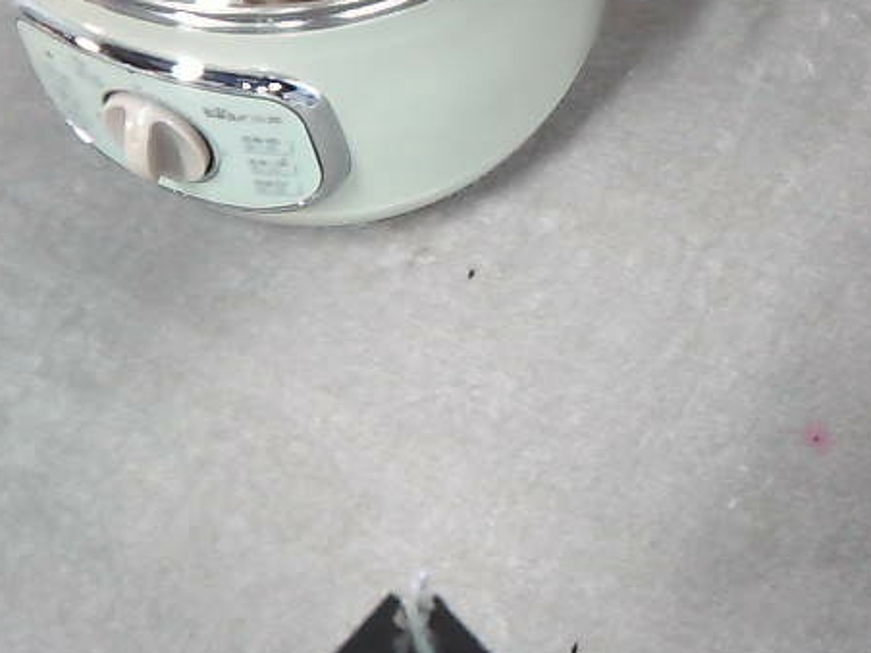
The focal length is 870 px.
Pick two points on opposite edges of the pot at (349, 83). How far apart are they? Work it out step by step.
Real span ≈ 19.6 cm
Edges: (56, 106), (555, 106)
Span in the image = 555 − 56 = 499 px
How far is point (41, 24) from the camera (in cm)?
28.5
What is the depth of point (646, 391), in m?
0.365
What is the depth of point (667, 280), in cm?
37.6
